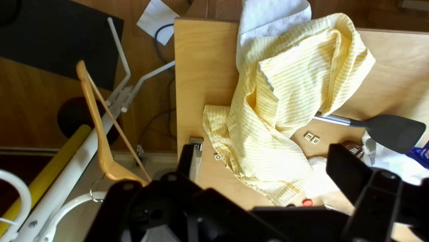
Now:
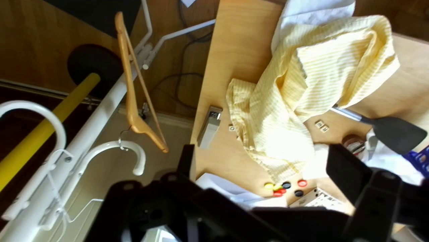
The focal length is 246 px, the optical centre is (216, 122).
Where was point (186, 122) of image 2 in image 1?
hidden
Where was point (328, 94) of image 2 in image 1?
[307, 103]
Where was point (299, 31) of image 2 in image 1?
[259, 44]
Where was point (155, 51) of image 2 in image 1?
[133, 92]
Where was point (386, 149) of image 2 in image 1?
[387, 149]
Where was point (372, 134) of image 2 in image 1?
[368, 137]
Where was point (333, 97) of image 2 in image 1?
[313, 105]
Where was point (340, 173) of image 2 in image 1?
on the gripper
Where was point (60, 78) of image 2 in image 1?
[53, 135]
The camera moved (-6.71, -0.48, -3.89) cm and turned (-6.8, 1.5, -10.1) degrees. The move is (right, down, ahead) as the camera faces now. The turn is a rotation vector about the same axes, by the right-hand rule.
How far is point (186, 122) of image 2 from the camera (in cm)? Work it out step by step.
Same point in image 1: hidden, so can't triangulate
Depth by eye ≈ 159.4 cm
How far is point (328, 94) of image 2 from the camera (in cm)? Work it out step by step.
Same point in image 1: (307, 103)
Lens distortion: small
Without the rotation = (307, 103) rotated by (6.8, -1.5, 10.1) degrees = (305, 90)
Shift in x = 305 - 328 = -23 px
Pixels from centre = 305 - 216 = 89 px
Depth = (focal length · move right - pixels from centre · move ahead) / shift = (246 · (-6.71) - 89 · (-3.89)) / (-23) = (-1650.66 - (-346.21)) / (-23) = -1304.45 / (-23) = 56.7 cm
